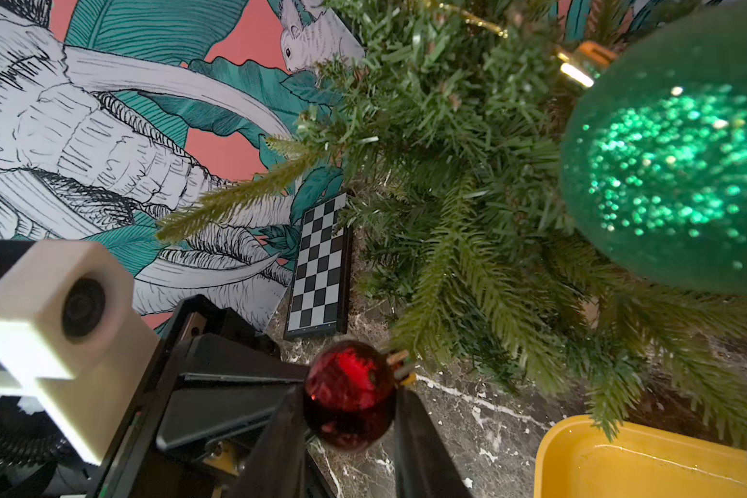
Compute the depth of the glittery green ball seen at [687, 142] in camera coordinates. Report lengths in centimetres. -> 6.1 centimetres
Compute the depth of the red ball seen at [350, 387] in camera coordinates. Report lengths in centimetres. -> 8.8 centimetres
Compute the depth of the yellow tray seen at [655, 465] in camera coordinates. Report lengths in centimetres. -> 26.9 centimetres
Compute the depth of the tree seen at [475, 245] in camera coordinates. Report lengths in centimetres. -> 16.0 centimetres
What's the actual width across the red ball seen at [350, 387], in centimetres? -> 2.5 centimetres
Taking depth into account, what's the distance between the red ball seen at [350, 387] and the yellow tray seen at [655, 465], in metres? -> 0.348 metres
